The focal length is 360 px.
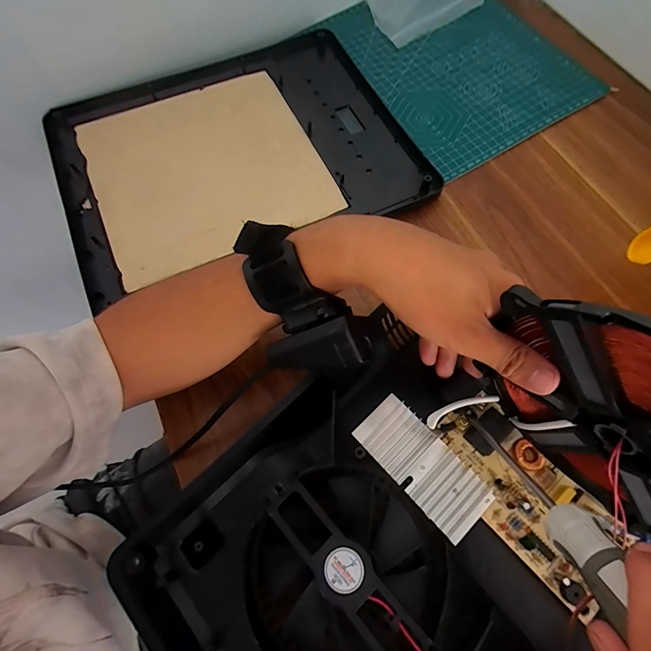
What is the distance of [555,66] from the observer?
411mm

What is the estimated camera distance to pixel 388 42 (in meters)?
0.450

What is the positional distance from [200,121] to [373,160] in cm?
20.9

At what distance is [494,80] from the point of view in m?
0.413

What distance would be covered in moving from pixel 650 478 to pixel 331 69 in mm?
487

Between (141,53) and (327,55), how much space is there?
21.6 centimetres

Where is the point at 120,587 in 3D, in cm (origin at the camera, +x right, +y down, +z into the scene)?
(-13.6, 17.3, 23.7)

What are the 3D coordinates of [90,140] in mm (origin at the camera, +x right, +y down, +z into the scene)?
(-276, -218, 421)

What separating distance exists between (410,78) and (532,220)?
9.08 inches

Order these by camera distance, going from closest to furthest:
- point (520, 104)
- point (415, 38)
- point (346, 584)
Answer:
point (346, 584) → point (520, 104) → point (415, 38)

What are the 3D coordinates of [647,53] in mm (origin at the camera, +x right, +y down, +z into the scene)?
(426, -359, 475)

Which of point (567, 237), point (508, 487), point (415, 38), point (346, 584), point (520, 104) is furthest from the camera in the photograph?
point (415, 38)

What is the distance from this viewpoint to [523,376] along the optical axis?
19.7 centimetres

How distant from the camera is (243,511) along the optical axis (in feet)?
0.890

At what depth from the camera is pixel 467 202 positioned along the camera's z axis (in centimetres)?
36.5

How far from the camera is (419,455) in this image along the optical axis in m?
0.262

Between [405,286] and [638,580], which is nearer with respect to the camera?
[638,580]

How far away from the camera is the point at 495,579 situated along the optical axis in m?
0.249

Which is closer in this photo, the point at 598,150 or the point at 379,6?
the point at 598,150

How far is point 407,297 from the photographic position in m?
0.187

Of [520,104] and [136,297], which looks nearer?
[136,297]

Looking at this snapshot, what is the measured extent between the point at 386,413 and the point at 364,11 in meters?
0.514

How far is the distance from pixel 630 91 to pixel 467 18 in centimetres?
20.8
